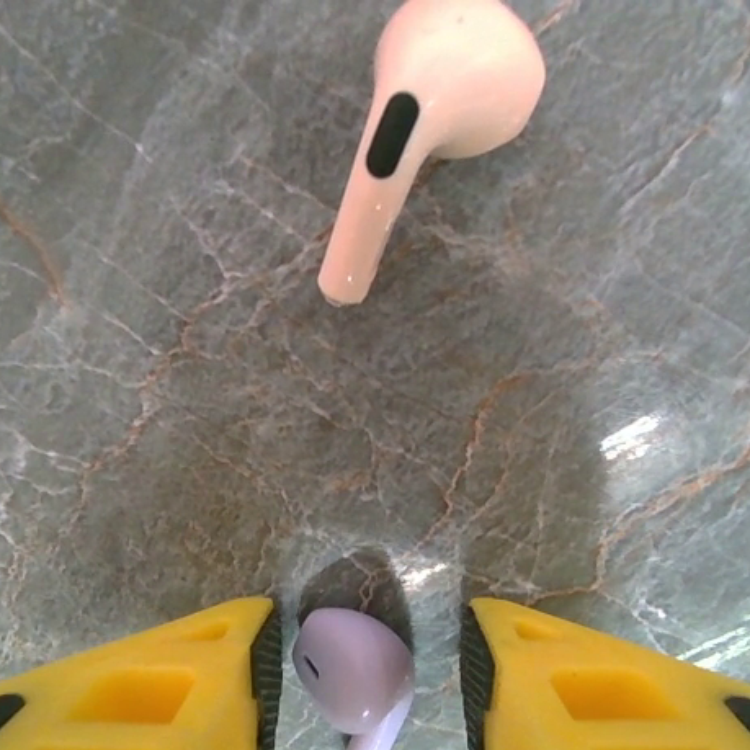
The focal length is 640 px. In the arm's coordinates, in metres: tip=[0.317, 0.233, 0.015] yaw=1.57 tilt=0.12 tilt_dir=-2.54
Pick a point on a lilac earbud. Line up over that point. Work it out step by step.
Lilac earbud: at (352, 667)
Going straight down, the gripper lands at: (373, 627)
Error right in the image ≈ -0.003 m
Error up in the image ≈ 0.000 m
Image right, in the arm's axes = (cos(yaw), sin(yaw)) = (cos(1.57), sin(1.57)) = (0.001, 1.000)
Image up, in the arm's axes = (-sin(yaw), cos(yaw)) = (-1.000, 0.001)
Move = error right × image right + error up × image up = -0.003 × (0.001, 1.000) + 0.000 × (-1.000, 0.001) = (0.000, -0.003) m
Target = tip + move = (0.317, 0.233) + (0.000, -0.003) = (0.317, 0.230) m
Length of the move = √(0.000² + (-0.003)²) = 0.003 m
Lined up before the move (within 0.02 m)? 0.003 < 0.02, so yes
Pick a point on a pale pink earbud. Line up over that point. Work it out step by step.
Pale pink earbud: at (422, 115)
Going straight down, the gripper lands at: (373, 627)
Error right in the image ≈ 0.005 m
Error up in the image ≈ 0.068 m
Image right, in the arm's axes = (cos(yaw), sin(yaw)) = (cos(1.57), sin(1.57)) = (0.001, 1.000)
Image up, in the arm's axes = (-sin(yaw), cos(yaw)) = (-1.000, 0.001)
Move = error right × image right + error up × image up = 0.005 × (0.001, 1.000) + 0.068 × (-1.000, 0.001) = (-0.068, 0.005) m
Target = tip + move = (0.317, 0.233) + (-0.068, 0.005) = (0.249, 0.238) m
Length of the move = √((-0.068)² + 0.005²) = 0.068 m
Lined up before the move (within 0.02 m)? 0.068 ≥ 0.02, so no
